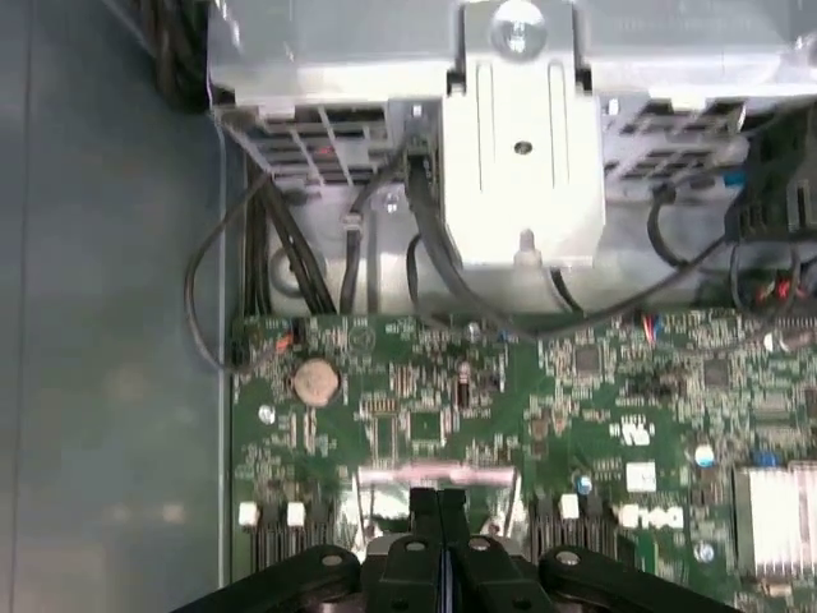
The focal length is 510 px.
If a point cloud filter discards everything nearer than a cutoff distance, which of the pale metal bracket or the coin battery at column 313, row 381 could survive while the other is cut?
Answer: The coin battery
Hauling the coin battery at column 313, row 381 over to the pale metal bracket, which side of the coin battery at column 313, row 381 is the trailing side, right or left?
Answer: Left
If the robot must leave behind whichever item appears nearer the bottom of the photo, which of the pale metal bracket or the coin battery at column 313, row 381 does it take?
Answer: The pale metal bracket
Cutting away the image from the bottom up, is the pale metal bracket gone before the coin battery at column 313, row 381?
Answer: No
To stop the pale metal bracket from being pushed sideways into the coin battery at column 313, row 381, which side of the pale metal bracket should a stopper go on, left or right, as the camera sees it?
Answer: Left
